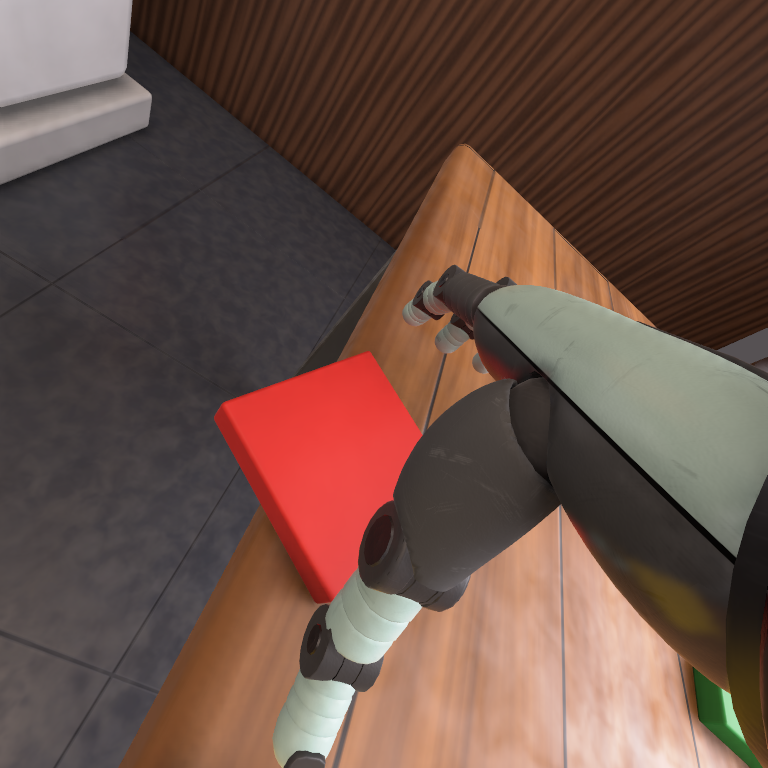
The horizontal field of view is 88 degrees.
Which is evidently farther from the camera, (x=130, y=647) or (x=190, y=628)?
(x=190, y=628)

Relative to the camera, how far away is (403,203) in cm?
167.5

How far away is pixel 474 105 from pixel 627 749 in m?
1.651

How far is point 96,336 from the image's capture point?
3.071 ft

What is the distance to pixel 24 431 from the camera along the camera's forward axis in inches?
30.74

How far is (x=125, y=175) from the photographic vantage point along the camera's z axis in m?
1.190

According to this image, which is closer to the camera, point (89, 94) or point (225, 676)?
point (225, 676)

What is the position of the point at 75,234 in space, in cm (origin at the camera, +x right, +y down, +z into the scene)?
(-80.1, -38.8, 102.1)

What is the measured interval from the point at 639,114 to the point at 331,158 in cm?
110.3

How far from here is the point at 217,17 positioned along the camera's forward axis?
139.5 centimetres

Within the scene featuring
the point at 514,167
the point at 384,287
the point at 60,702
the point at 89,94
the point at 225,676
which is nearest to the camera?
the point at 225,676

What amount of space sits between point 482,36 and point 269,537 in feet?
5.310

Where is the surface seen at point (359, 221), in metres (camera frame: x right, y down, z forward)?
(-0.111, -0.735, 1.778)

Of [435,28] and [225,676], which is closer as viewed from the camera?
[225,676]

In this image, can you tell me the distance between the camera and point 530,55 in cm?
123.7

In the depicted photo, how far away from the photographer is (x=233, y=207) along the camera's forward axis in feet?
4.528

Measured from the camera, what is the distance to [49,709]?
0.638 m

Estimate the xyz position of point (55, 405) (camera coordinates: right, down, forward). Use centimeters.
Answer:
(-69.3, 4.5, 82.9)

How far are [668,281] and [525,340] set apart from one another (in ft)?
6.328

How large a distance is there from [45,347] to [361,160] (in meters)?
1.286

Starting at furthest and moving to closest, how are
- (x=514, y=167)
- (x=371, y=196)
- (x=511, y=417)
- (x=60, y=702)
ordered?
(x=371, y=196) > (x=514, y=167) > (x=60, y=702) > (x=511, y=417)

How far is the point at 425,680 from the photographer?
0.167 metres

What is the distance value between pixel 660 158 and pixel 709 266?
0.485 m
